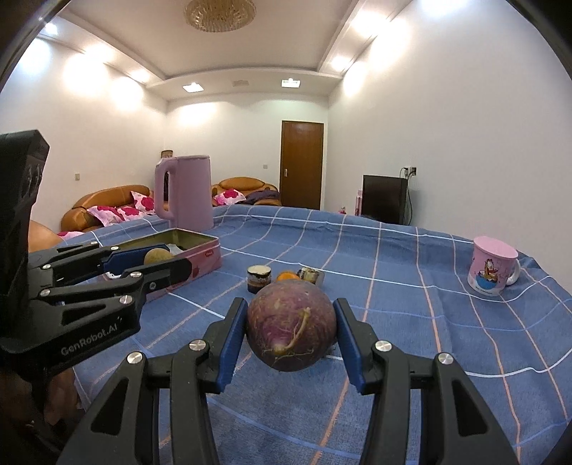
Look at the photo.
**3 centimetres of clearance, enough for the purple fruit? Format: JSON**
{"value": false}

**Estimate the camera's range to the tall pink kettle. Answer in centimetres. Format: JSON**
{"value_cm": 55.0}

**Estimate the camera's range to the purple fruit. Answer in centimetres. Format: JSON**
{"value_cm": 9.1}

